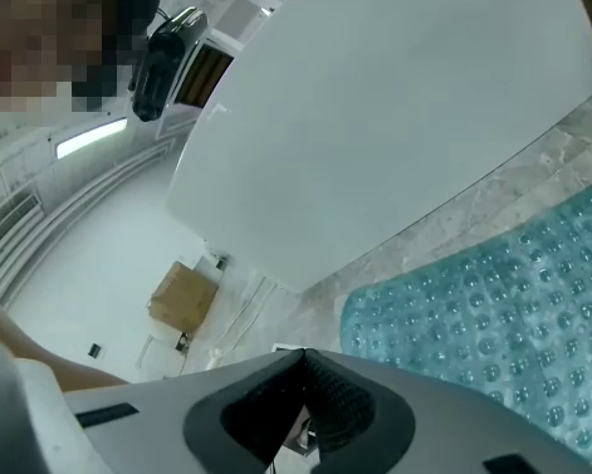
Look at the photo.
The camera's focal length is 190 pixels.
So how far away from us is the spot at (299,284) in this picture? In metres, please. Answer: 0.696 metres from the camera.
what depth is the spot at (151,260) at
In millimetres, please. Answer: I'd say 2768 millimetres.
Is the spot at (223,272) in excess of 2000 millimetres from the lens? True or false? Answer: True
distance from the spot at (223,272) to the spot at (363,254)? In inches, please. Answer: Approximately 109.5 inches.
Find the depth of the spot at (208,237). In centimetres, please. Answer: 60.6 centimetres, roughly.
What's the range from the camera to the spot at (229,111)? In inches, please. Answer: Close to 14.7 inches.
